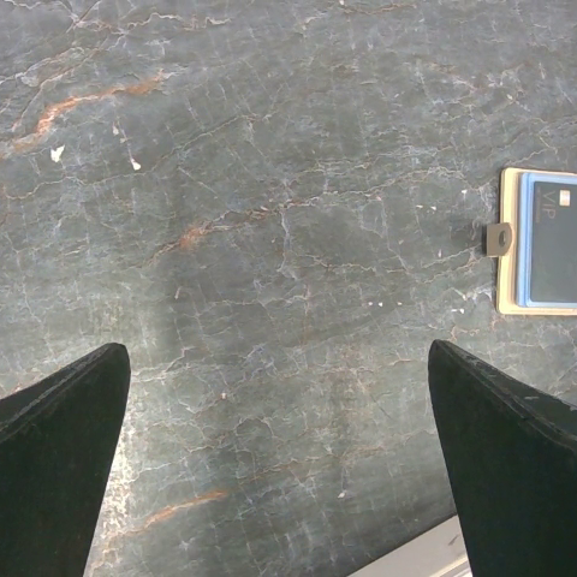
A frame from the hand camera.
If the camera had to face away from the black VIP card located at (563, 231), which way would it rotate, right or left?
left
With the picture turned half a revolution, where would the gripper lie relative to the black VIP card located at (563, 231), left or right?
right
